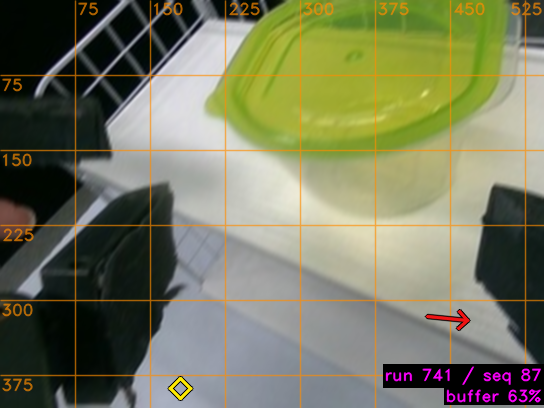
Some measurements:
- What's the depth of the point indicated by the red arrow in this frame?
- 15.7 centimeters.
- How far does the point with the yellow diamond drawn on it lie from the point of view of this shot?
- 39.5 centimeters.
